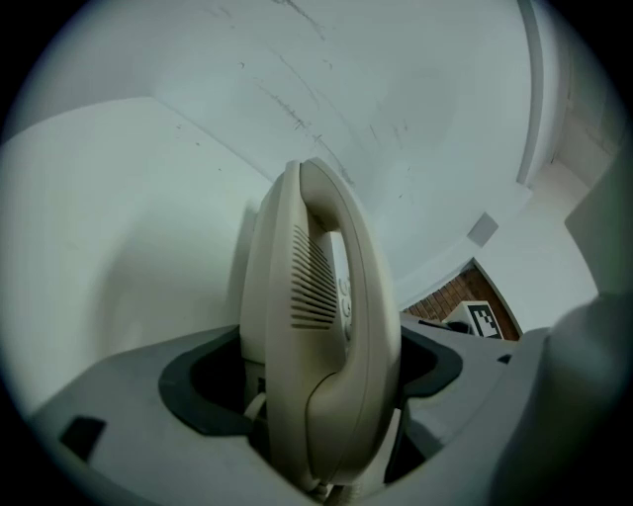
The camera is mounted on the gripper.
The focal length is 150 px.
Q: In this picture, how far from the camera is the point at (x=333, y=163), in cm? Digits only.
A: 32.9
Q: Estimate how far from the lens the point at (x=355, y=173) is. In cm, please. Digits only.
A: 36.1
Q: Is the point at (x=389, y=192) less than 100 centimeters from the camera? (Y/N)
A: Y
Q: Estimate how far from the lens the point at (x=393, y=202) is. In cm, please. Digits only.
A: 46.3
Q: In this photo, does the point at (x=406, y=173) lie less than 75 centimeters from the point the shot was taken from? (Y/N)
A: Y
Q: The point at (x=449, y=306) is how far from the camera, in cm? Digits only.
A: 90.7
